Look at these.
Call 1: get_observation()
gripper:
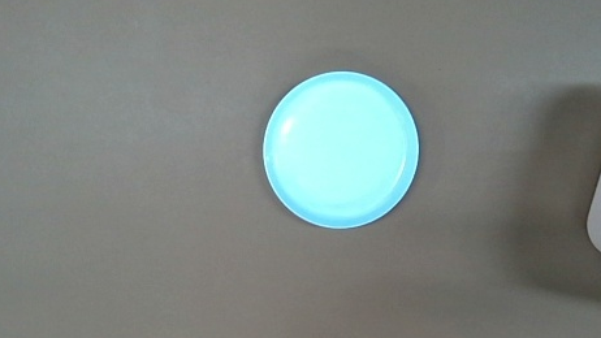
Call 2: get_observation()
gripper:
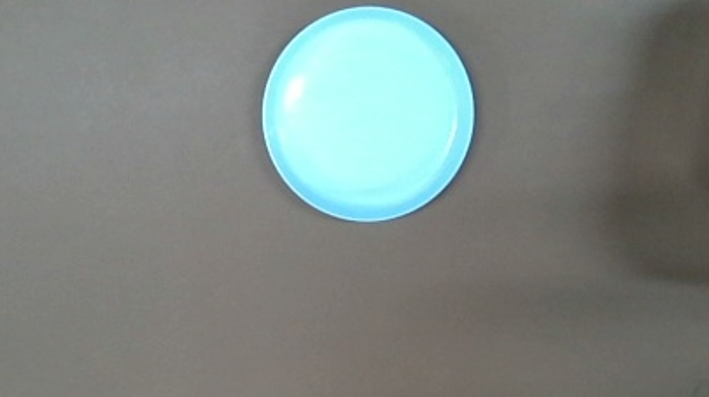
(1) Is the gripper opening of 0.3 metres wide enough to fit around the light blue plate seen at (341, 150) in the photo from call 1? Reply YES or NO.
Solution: YES.
